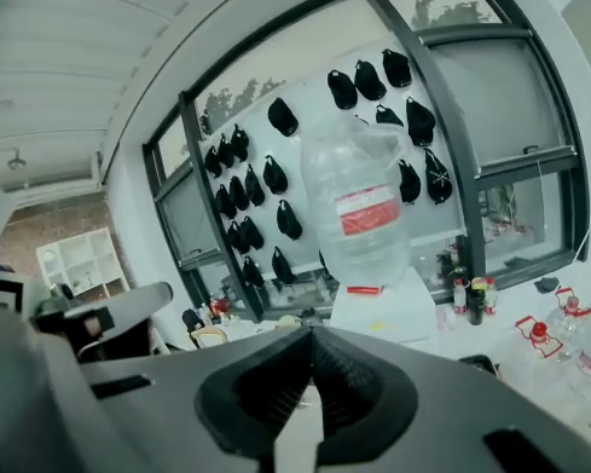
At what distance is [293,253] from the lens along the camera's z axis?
4.264 feet

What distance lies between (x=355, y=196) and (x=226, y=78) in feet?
5.244

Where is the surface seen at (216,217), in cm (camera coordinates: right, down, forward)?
(-63.1, -15.4, 142.6)

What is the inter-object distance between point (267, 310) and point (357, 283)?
1.291m

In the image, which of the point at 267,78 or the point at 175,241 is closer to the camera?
the point at 267,78

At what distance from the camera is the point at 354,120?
373 mm

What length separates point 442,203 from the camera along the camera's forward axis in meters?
0.794

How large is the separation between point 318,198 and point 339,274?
0.752 ft

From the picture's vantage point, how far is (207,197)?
4.562 feet

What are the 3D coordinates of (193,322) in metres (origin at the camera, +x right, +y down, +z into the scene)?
(-1.073, 0.879, 1.705)

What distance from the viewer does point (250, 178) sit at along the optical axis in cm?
124.7

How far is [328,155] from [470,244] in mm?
921

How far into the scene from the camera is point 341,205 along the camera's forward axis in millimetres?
435

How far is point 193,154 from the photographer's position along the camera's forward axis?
1366 millimetres

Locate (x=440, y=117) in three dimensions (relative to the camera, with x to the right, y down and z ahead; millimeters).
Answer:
(698, -599, 641)

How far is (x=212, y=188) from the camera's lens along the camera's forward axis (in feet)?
4.720

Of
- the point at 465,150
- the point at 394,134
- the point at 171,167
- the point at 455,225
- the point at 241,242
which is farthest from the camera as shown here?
the point at 171,167

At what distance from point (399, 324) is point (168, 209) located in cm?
220.7

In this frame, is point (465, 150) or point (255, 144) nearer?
point (465, 150)

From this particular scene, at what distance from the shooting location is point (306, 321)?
105.4 centimetres

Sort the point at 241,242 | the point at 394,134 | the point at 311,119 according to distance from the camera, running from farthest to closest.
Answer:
the point at 241,242, the point at 311,119, the point at 394,134

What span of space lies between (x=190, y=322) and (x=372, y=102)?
2.390 m
